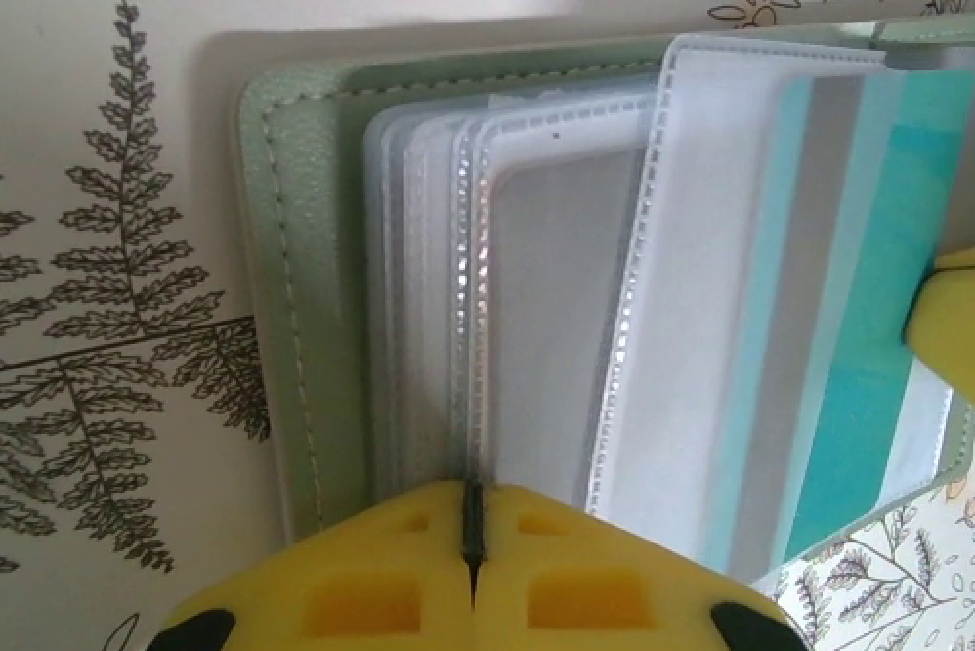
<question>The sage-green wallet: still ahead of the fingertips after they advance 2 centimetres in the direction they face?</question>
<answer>no</answer>
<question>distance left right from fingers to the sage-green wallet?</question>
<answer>1.8 centimetres to the left.</answer>
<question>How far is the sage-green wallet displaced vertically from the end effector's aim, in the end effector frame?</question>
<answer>The sage-green wallet is 4.9 centimetres up.</answer>
